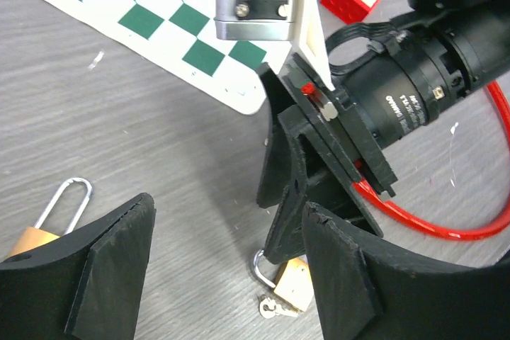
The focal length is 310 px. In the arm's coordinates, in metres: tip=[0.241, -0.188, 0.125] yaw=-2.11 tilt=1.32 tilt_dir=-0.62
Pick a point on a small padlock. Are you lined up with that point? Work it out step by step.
Small padlock: pixel (35, 237)
Spot straight below the gripper: (191, 251)
Error right in the picture ~ -0.111 m
Error up in the picture ~ 0.001 m
Picture right, in the arm's axes = (cos(yaw), sin(yaw)) = (cos(-2.11), sin(-2.11)) = (-0.513, -0.858)
Picture up, in the arm's axes = (-sin(yaw), cos(yaw)) = (0.858, -0.513)
Move = error right * picture right + error up * picture up = -0.111 * (-0.513, -0.858) + 0.001 * (0.858, -0.513) = (0.058, 0.095) m
Goal = tip + move = (0.241, -0.188) + (0.058, 0.095) = (0.299, -0.093) m
Length of the move = sqrt(0.058**2 + 0.095**2) = 0.111 m
Lined up (within 0.02 m)? 0.111 >= 0.02, so no
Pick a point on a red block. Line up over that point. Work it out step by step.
Red block: pixel (354, 13)
Spot straight below the gripper: (191, 251)
Error right in the picture ~ 0.197 m
Error up in the picture ~ 0.318 m
Picture right, in the arm's axes = (cos(yaw), sin(yaw)) = (cos(-2.11), sin(-2.11)) = (-0.513, -0.858)
Picture up, in the arm's axes = (-sin(yaw), cos(yaw)) = (0.858, -0.513)
Move = error right * picture right + error up * picture up = 0.197 * (-0.513, -0.858) + 0.318 * (0.858, -0.513) = (0.172, -0.332) m
Goal = tip + move = (0.241, -0.188) + (0.172, -0.332) = (0.413, -0.520) m
Length of the move = sqrt(0.172**2 + (-0.332)**2) = 0.374 m
Lined up before moving (within 0.02 m)? 0.374 >= 0.02, so no
